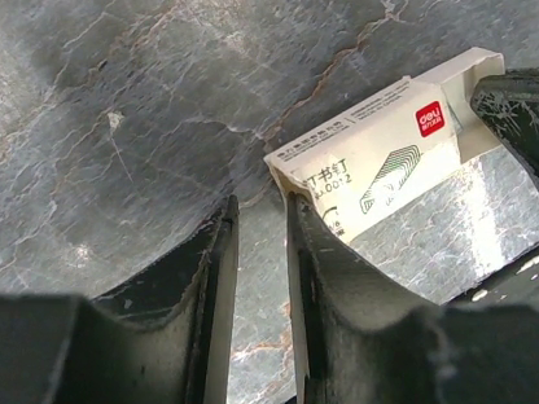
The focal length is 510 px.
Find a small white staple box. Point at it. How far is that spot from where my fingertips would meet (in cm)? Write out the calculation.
Where the fingertips would meet: pixel (260, 211), depth ≈ 14.9 cm
Small white staple box: pixel (384, 152), depth ≈ 14.3 cm
Forward = object depth - fingertip depth = 14.3 - 14.9 = -0.6 cm
Right of the fingertips ≈ 3.5 cm
Down from the fingertips ≈ -1.7 cm
Straight-line distance = sqrt(forward^2 + right^2 + down^2) = sqrt((-0.6)^2 + 3.5^2 + (-1.7)^2) = 3.9 cm
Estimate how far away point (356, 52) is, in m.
0.15
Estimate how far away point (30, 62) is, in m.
0.12
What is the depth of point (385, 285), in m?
0.09
